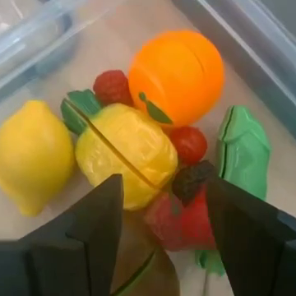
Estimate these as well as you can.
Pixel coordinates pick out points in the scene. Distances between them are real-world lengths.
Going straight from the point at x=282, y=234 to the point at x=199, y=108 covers 9.4 cm.
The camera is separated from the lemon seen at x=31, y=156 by 13.1 cm.
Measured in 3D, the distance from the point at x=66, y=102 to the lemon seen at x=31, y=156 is 3.9 cm.
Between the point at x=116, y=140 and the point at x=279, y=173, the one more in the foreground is the point at x=116, y=140.
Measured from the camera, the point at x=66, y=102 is 15.3 cm away.
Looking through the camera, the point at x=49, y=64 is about 17.8 cm away.
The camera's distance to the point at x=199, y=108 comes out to 14.6 cm.
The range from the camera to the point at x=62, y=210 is 16.5 cm.
